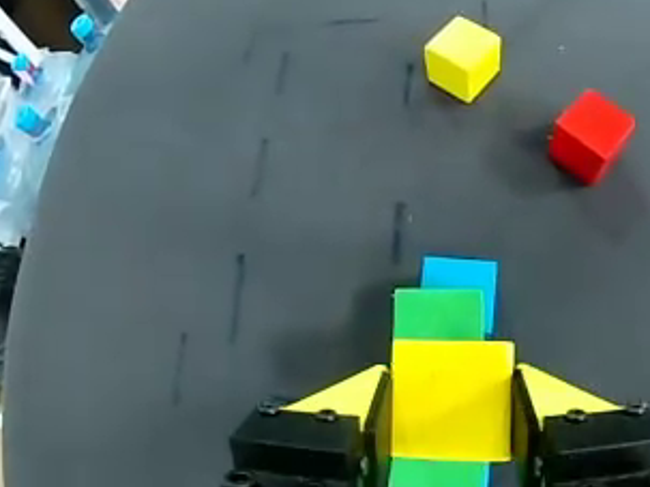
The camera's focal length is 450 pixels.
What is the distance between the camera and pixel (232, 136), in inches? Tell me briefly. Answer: The camera is separated from pixel (232, 136) by 10.8 in.
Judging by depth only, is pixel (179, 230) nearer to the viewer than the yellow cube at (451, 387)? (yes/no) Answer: No.
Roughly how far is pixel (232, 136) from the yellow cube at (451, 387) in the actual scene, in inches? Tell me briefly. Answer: The yellow cube at (451, 387) lies at a distance from pixel (232, 136) of about 8.4 in.
